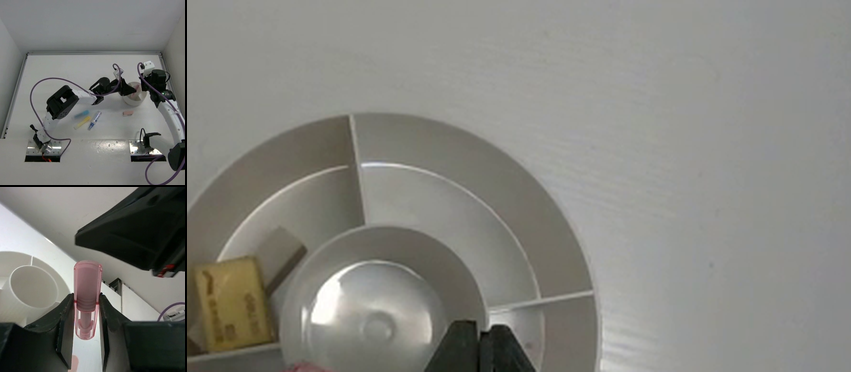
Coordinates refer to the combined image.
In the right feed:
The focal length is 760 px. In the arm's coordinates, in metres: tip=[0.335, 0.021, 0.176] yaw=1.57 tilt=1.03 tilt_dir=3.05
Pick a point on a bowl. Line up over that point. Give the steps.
Bowl: at (440, 161)
Going straight down, the gripper lands at: (413, 351)
Offset right in the picture ≈ 0.003 m
Offset up in the picture ≈ 0.065 m
Picture right, in the arm's axes = (cos(yaw), sin(yaw)) = (cos(1.57), sin(1.57)) = (0.001, 1.000)
Picture up, in the arm's axes = (-sin(yaw), cos(yaw)) = (-1.000, 0.001)
Move = offset right · picture right + offset up · picture up = 0.003 · (0.001, 1.000) + 0.065 · (-1.000, 0.001) = (-0.065, 0.003) m
Target = tip + move = (0.335, 0.021) + (-0.065, 0.003) = (0.270, 0.024) m
Distance to move = √((-0.065)² + 0.003²) = 0.065 m
Lined up already (within 0.02 m)? 0.065 ≥ 0.02, so no
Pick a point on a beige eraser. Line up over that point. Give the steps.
Beige eraser: at (228, 304)
Going straight down, the gripper lands at: (413, 351)
Offset right in the picture ≈ -0.069 m
Offset up in the picture ≈ 0.015 m
Picture right, in the arm's axes = (cos(yaw), sin(yaw)) = (cos(1.57), sin(1.57)) = (0.001, 1.000)
Picture up, in the arm's axes = (-sin(yaw), cos(yaw)) = (-1.000, 0.001)
Move = offset right · picture right + offset up · picture up = -0.069 · (0.001, 1.000) + 0.015 · (-1.000, 0.001) = (-0.015, -0.069) m
Target = tip + move = (0.335, 0.021) + (-0.015, -0.069) = (0.320, -0.048) m
Distance to move = √((-0.015)² + (-0.069)²) = 0.071 m
Lined up already (within 0.02 m)? 0.071 ≥ 0.02, so no
